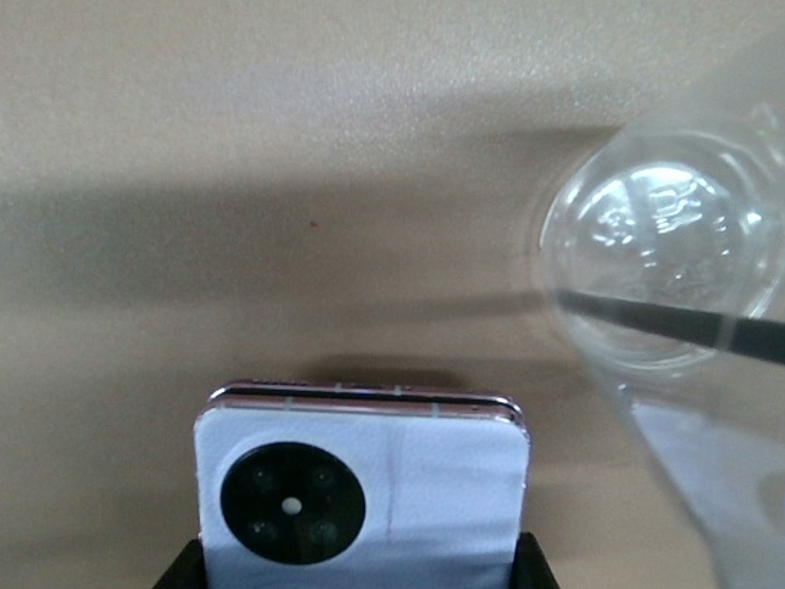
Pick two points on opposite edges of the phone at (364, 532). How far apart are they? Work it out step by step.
Real size ≈ 7.2 cm
Edge pixels: (202, 532), (518, 532)
Size in the image = 518 - 202 = 316 px
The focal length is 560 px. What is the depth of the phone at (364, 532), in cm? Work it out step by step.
Distance from the camera = focal length * real size / size in the image = 560 * 7.2 / 316 = 12.8 cm
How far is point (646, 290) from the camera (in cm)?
14.8
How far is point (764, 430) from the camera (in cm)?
15.6
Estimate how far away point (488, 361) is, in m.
0.151
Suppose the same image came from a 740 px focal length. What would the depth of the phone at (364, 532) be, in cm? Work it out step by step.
Distance from the camera = focal length * real size / size in the image = 740 * 7.2 / 316 = 16.9 cm
